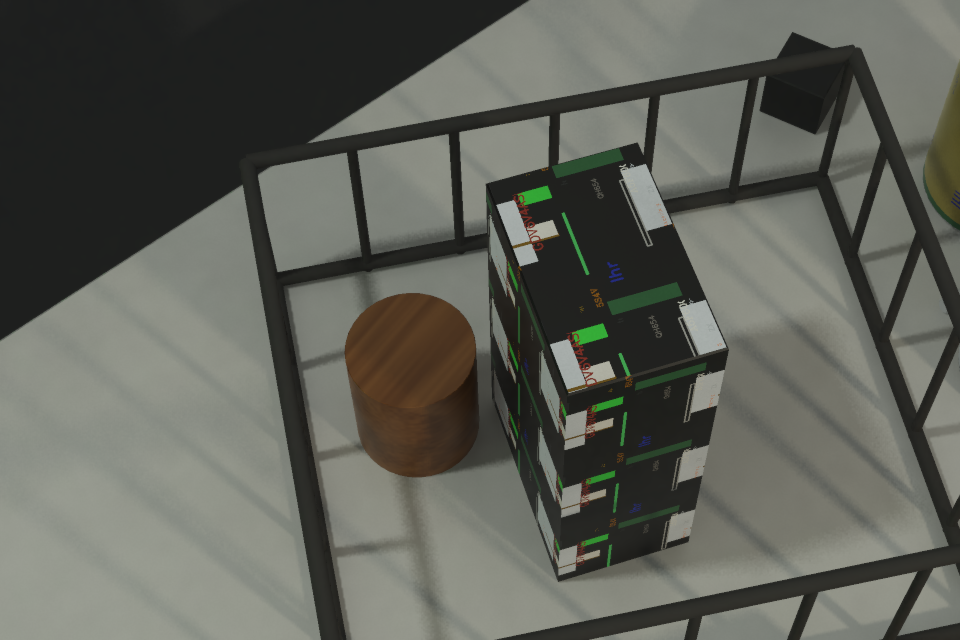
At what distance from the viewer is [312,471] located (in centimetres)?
82.5

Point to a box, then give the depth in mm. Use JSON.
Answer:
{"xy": [600, 358], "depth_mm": 652}

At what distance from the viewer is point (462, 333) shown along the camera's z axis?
0.787 metres

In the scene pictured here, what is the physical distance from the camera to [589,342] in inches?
25.82

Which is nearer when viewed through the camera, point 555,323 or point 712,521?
point 555,323

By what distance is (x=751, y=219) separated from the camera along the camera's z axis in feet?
2.949

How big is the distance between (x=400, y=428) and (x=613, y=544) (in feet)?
0.351

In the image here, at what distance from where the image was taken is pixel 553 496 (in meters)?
0.745

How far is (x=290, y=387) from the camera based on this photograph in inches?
28.84

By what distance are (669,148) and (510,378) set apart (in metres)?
0.206

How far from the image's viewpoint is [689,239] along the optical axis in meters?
0.894

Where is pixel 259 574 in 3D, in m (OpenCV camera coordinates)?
(-0.100, 0.115, 0.809)

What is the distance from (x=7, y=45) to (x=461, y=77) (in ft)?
0.805

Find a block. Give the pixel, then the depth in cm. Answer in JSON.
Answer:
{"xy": [802, 88], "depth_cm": 89.9}

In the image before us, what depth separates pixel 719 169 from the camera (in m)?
0.914

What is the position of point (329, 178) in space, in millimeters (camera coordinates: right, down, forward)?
(-77, -73, 916)

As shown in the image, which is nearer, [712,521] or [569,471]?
[569,471]

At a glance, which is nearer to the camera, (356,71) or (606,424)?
(606,424)

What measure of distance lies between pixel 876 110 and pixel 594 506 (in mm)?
221
